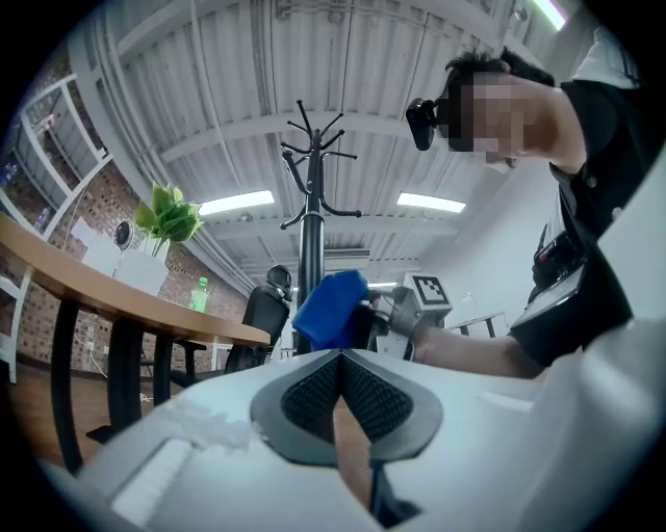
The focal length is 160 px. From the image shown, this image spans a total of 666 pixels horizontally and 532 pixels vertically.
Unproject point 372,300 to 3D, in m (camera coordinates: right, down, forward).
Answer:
(0.047, 0.046, 0.227)

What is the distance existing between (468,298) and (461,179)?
2.118 metres

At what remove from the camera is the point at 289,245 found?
11.760 ft

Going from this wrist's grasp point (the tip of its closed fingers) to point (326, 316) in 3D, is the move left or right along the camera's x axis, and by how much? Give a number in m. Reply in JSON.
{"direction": "left", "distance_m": 0.026}

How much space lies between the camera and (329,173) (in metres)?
2.143

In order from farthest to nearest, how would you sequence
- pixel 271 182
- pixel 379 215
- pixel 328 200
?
pixel 379 215 → pixel 328 200 → pixel 271 182

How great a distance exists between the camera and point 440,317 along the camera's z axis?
0.693ft

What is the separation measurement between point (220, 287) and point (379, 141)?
454.2 cm

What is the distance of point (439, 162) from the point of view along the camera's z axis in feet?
6.384

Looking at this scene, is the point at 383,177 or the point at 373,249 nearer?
the point at 383,177

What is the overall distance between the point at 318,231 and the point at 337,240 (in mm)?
3350

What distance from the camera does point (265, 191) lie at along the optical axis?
65.55 inches

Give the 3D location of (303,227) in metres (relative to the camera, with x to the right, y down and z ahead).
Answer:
(-0.080, -0.094, 0.327)

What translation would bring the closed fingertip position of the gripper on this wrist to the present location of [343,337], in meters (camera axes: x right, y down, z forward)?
(-0.003, 0.036, 0.088)

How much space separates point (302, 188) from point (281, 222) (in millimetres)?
2758

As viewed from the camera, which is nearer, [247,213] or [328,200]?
[247,213]

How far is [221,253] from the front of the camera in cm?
284.7

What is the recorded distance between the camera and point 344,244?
379.9 cm

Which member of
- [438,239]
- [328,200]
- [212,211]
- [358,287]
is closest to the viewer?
[358,287]

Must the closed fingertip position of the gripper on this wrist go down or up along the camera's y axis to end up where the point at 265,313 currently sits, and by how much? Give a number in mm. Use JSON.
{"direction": "down", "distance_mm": 204}

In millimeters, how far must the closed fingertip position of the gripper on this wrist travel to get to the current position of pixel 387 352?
109

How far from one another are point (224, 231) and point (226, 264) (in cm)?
94.2

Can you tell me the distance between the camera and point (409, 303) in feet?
0.688

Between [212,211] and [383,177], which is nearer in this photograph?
[212,211]

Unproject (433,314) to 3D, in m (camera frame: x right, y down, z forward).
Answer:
(0.136, 0.065, 0.205)

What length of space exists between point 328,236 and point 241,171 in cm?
210.4

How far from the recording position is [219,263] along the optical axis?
3234mm
